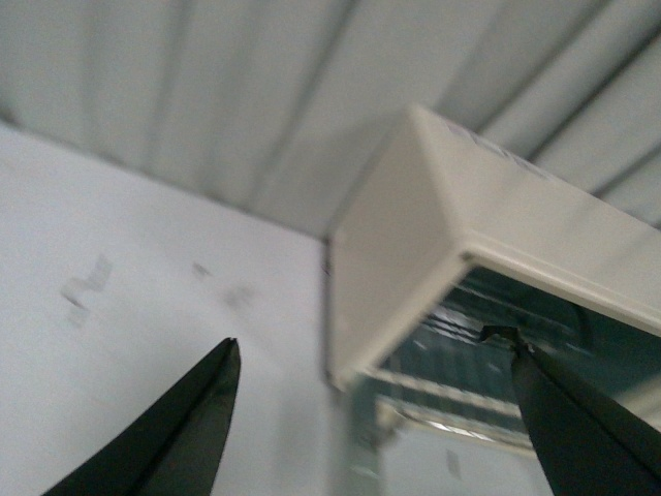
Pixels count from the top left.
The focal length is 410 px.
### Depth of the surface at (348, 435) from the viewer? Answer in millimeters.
295 mm.

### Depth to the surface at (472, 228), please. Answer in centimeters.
24.4 cm.

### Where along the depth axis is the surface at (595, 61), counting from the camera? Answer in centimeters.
34.4 cm.

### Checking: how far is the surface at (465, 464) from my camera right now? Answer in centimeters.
37.2 cm.

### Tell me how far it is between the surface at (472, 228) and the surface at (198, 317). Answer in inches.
9.5 in.

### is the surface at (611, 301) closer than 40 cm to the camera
Yes.

